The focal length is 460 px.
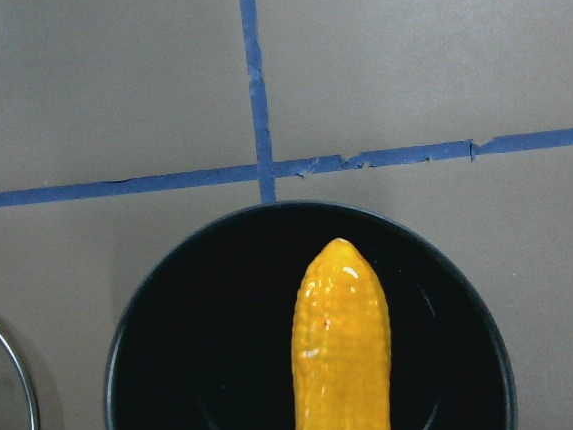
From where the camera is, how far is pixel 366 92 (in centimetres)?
28.6

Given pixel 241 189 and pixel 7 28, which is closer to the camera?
pixel 241 189

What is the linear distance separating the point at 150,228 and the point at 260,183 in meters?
0.077

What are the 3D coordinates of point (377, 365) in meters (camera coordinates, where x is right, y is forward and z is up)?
(0.033, 0.169, -0.055)

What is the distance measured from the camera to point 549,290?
26.9cm

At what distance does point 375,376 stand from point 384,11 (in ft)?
0.733

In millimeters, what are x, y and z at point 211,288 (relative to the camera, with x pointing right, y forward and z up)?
(-45, 279, -44)

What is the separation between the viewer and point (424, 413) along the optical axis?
266 mm

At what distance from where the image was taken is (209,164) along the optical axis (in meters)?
0.297

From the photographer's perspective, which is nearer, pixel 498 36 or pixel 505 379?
pixel 505 379

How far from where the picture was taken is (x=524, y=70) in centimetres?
27.5

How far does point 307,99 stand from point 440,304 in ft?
0.480

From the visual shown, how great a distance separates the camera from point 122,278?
0.301m

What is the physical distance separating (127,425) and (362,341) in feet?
0.410

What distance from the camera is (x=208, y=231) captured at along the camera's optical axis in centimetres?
21.6

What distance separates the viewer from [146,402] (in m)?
0.238

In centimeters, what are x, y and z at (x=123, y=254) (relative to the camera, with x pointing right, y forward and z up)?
(-10.5, 30.2, -2.5)

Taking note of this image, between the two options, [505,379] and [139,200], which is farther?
[139,200]

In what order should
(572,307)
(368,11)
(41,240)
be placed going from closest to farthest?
(572,307) → (368,11) → (41,240)

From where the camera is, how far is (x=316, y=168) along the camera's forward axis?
0.946 ft

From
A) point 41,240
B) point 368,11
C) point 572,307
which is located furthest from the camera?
point 41,240

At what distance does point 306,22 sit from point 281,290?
0.557 ft

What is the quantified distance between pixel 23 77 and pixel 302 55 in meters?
0.190
